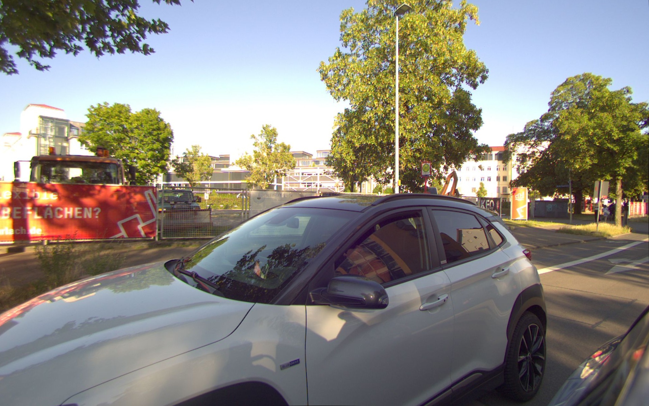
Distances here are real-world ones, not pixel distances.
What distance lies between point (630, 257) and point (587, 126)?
13612mm

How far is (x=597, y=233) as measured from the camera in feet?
58.0

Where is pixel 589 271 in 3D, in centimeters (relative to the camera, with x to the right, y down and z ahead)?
(620, 161, 773)

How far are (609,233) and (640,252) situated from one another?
8021 millimetres

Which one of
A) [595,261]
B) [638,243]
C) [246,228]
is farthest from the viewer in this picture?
[638,243]

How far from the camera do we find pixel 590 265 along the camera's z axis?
340 inches

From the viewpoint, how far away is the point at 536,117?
38.9 m

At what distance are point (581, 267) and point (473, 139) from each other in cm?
940

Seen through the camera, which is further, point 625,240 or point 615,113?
point 615,113

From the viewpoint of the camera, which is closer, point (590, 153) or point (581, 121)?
point (581, 121)

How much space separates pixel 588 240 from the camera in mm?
15462

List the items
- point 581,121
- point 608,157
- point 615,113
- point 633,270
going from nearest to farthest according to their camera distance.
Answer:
point 633,270 → point 615,113 → point 581,121 → point 608,157

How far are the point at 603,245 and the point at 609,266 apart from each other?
5761mm

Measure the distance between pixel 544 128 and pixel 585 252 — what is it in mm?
31417

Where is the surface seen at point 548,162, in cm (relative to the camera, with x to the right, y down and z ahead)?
(2521, -384, 3701)

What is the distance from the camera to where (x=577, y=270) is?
7876mm

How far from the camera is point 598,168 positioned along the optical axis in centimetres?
2251

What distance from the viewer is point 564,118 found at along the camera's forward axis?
69.8 feet

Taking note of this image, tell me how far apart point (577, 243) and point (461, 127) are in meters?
6.82

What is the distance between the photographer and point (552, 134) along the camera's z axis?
36009 millimetres

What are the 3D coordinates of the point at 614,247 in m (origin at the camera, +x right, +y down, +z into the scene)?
(10.79, 1.72, 12.30)

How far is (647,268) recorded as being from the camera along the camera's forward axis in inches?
328

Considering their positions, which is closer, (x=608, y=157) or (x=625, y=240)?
(x=625, y=240)
